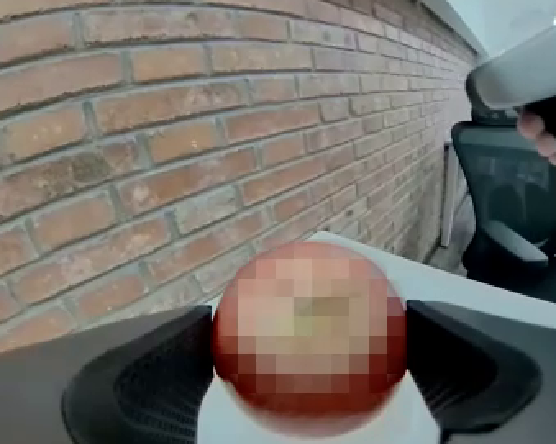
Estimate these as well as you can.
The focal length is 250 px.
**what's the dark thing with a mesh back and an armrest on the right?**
It's an office chair.

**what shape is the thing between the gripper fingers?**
It's roughly round, like a ball.

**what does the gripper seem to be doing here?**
gripping a round red object

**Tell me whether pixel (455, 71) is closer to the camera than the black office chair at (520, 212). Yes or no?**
no

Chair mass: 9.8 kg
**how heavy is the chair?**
9.8 kg

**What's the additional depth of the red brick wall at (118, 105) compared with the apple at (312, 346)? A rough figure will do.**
The depth of the red brick wall at (118, 105) minus the depth of the apple at (312, 346) comes out to 21 centimeters.

